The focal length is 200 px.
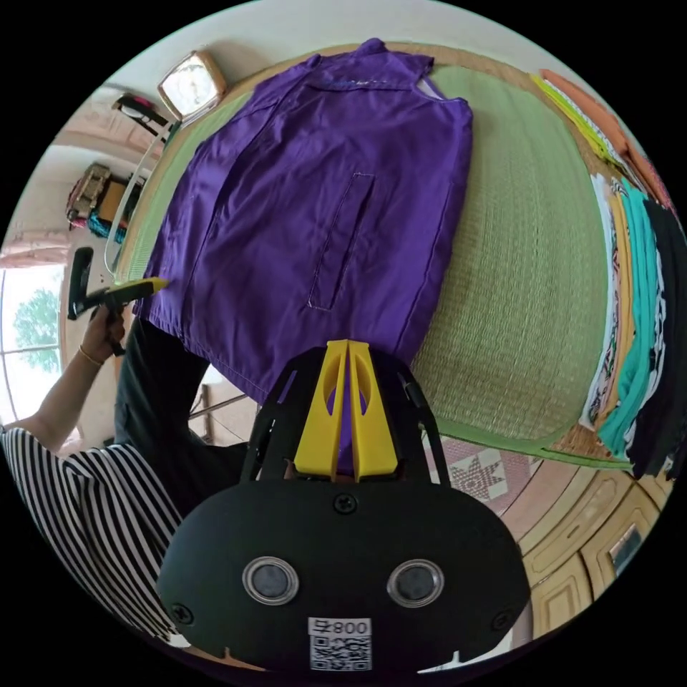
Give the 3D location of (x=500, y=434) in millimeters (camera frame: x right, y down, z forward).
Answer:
(153, 83, 151)

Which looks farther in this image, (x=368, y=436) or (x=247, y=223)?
(x=247, y=223)

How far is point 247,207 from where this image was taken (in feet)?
0.67

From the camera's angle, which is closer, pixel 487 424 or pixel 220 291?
pixel 487 424

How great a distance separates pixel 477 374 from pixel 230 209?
35.7 cm

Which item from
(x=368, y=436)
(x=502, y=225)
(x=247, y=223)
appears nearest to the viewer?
(x=368, y=436)

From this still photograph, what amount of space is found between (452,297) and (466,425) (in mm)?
119

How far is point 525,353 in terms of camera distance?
0.468ft

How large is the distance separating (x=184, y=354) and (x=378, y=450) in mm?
447

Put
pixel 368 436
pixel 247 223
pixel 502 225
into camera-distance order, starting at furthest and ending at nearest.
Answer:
pixel 247 223, pixel 502 225, pixel 368 436

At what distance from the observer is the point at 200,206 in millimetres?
239

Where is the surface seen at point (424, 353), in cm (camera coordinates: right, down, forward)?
(6.8, 0.3, 16.7)

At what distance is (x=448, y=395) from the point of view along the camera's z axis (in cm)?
16.3

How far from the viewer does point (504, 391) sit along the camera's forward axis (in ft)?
0.49

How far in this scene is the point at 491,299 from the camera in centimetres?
15.1

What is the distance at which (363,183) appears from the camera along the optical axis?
16.9 cm

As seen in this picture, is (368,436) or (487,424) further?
(487,424)

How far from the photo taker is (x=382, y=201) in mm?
166

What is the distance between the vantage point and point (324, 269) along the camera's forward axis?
0.18 meters

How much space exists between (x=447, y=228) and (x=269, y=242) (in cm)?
18.4

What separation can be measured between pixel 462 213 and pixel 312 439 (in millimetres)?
223

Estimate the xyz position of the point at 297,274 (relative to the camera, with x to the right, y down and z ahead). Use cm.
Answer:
(-4.9, -7.6, 19.2)
